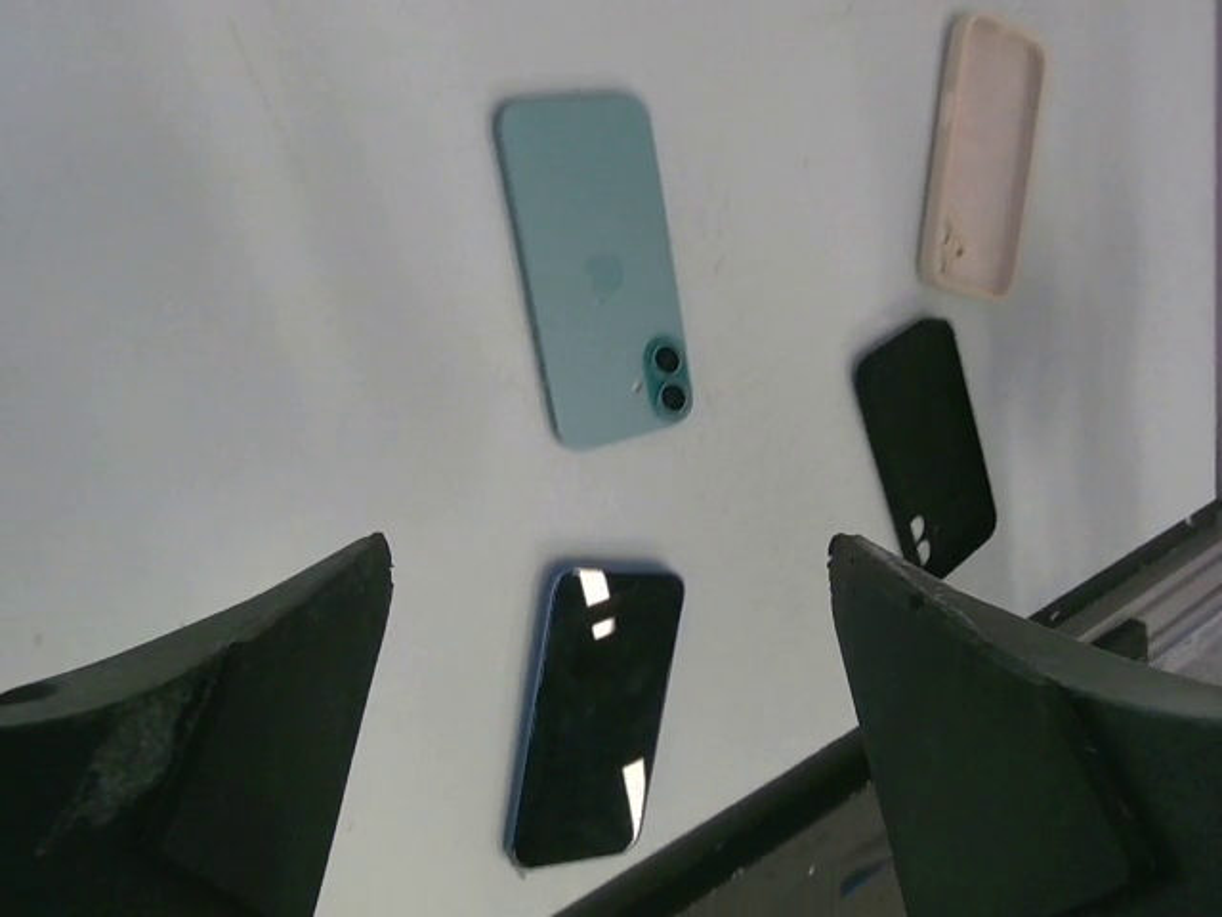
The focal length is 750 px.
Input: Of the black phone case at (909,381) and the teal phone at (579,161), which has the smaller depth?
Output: the teal phone
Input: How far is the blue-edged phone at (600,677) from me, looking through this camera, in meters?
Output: 0.347 m
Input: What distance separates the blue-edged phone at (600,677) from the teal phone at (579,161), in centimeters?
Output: 23.0 cm
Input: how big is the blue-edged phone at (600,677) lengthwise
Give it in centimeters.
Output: 14.2 cm
